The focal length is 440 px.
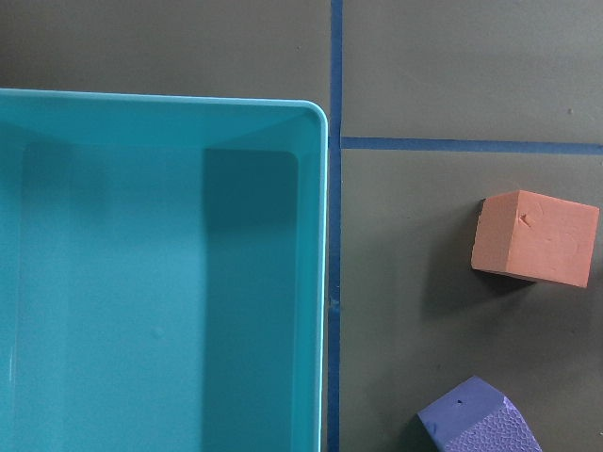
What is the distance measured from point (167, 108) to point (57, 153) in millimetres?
142

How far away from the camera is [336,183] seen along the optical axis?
1.225ft

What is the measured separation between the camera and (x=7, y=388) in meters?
0.347

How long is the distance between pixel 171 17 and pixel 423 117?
22.9 centimetres

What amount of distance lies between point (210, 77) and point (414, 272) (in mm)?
239

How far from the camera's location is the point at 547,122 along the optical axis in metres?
0.385

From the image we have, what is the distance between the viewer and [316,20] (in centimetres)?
37.4

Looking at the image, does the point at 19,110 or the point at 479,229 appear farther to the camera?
the point at 479,229

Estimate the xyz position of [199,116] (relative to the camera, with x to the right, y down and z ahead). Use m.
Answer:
(-0.067, -0.073, 0.287)

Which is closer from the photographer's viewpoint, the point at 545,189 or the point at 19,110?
the point at 19,110

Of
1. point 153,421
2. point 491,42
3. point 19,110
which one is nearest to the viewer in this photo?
point 19,110

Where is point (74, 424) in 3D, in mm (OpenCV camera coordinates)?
(-184, 159, 353)

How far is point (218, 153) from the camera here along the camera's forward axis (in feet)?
1.197

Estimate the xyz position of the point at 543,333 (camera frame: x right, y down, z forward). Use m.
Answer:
(0.210, 0.092, 0.380)

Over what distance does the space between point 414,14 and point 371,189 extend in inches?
6.20

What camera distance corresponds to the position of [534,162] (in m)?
0.383

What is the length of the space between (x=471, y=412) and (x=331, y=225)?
0.595 ft

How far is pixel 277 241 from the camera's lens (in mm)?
366

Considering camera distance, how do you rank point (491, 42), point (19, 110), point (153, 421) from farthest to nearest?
1. point (491, 42)
2. point (153, 421)
3. point (19, 110)

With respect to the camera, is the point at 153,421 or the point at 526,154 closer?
the point at 153,421

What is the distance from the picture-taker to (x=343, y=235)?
0.372 meters

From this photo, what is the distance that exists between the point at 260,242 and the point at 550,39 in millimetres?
313

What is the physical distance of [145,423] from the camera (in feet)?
1.169
